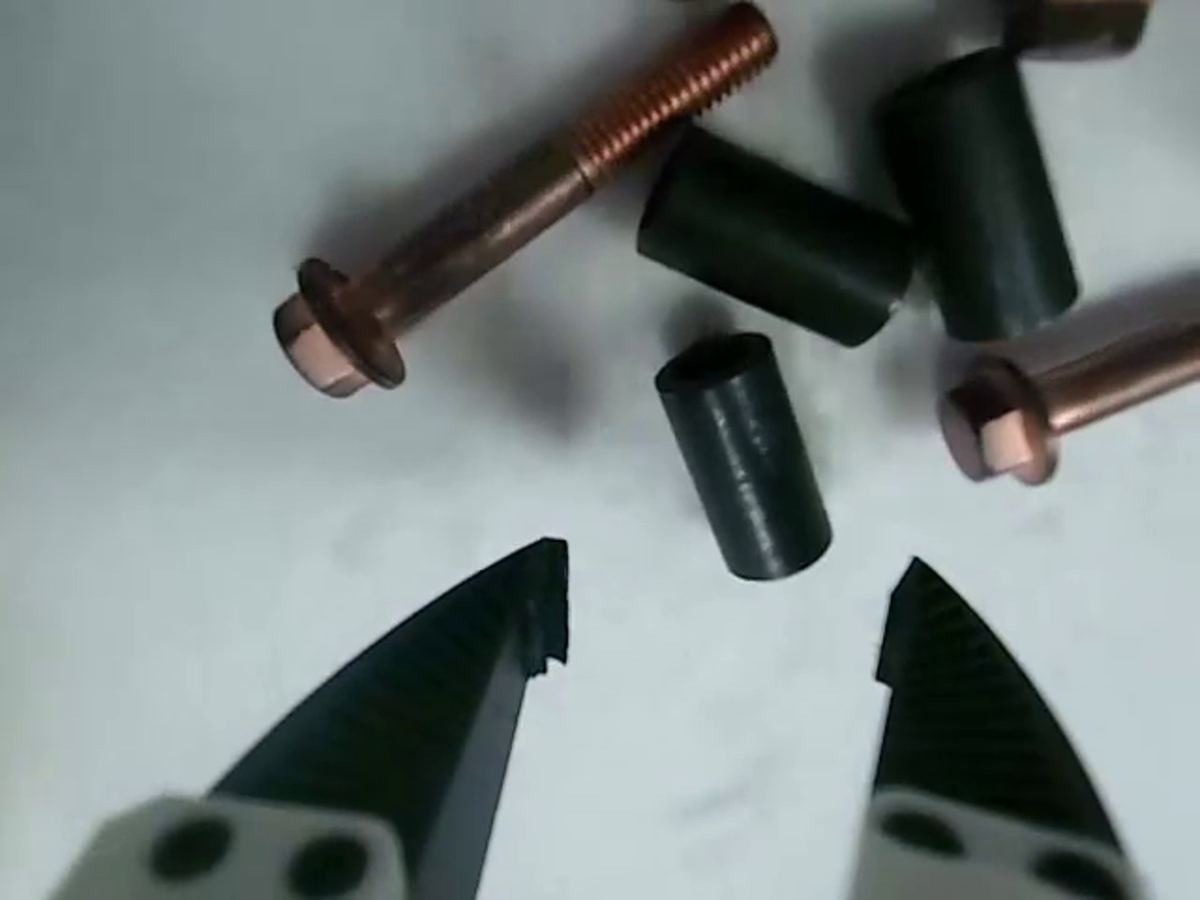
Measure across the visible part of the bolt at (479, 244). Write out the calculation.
Real span ≈ 6.7 cm
Edge pixels: (291, 359), (727, 94)
Span in the image = √((727 − 291)² + (359 − 94)²) = 510 px
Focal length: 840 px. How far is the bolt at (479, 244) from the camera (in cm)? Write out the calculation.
Depth = focal length × real span ÷ span in the image = 840 × 6.7 ÷ 510 = 11.0 cm
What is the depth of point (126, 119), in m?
0.11
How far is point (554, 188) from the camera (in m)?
0.11
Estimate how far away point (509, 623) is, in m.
0.11
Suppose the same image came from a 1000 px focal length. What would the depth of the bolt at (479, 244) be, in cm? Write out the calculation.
Depth = focal length × real span ÷ span in the image = 1000 × 6.7 ÷ 510 = 13.1 cm
